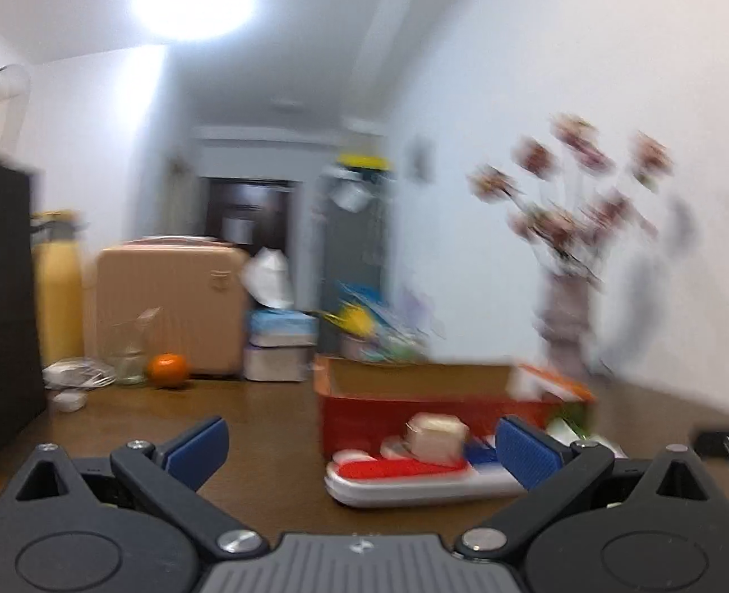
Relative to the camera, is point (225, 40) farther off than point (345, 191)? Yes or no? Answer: No.
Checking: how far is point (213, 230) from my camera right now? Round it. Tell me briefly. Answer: Approximately 4.7 m.
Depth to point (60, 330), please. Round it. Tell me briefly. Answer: Maybe 0.6 m.
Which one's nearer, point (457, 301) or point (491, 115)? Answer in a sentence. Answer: Point (491, 115) is closest.
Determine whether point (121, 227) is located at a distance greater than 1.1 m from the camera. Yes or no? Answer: Yes.
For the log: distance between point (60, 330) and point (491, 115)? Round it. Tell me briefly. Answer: Just about 1.8 m.
